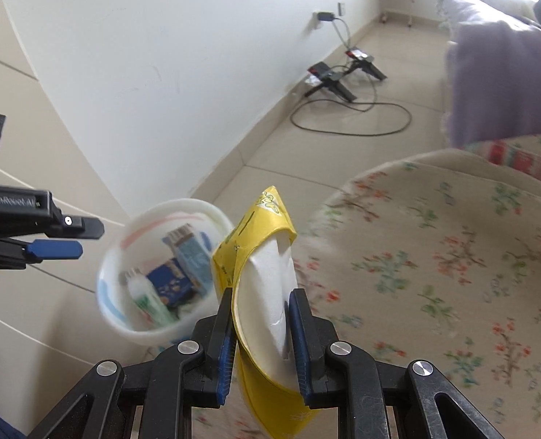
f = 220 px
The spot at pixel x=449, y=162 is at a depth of 8.2 in.
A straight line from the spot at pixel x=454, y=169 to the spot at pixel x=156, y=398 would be 12.0 in long.
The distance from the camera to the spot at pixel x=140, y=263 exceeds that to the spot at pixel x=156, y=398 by 10.7 in.
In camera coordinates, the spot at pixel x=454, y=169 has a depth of 8.1 in.
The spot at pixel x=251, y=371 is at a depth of 3.3 in.
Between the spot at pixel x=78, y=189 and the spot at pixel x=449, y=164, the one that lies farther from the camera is the spot at pixel x=78, y=189.
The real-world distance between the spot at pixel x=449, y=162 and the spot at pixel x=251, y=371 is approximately 10.8 in.
